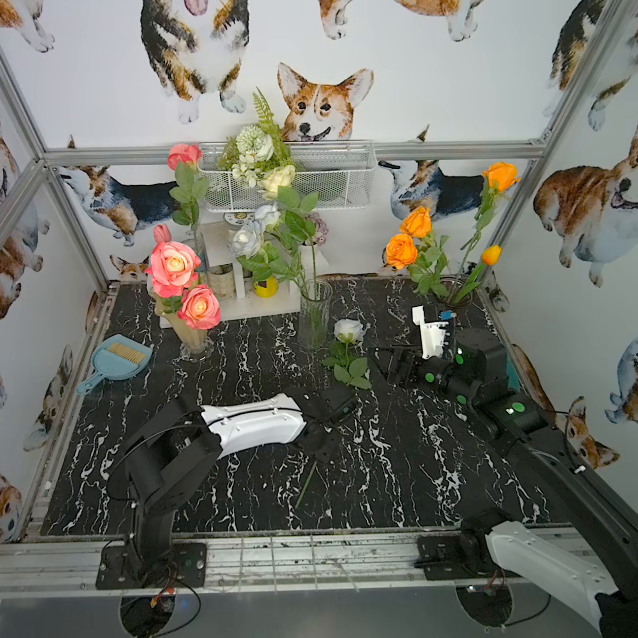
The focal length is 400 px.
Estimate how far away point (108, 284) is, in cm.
125.9
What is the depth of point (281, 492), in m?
0.841
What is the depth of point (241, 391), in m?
0.994
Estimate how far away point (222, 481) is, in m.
0.856
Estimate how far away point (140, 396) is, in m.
0.990
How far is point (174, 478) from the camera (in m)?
0.466
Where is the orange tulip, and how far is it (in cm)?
(492, 254), 85.7 cm
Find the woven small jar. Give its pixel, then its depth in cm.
(221, 278), 113.6 cm
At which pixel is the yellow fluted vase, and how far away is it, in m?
(195, 347), 1.040 m
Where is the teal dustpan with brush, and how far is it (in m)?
(117, 357), 1.046 m
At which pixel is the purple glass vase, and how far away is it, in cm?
(451, 292), 95.0 cm
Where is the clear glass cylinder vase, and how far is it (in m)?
(315, 297), 0.999 m
